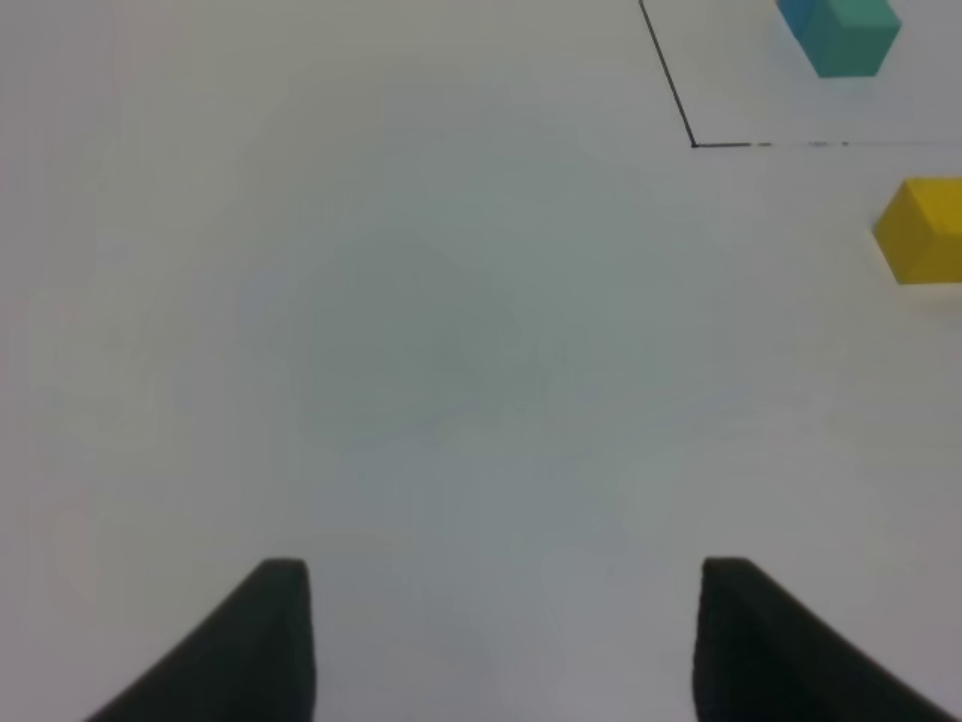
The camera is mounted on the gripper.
Quick one: fingertip distance to the yellow block?
42.2 centimeters.
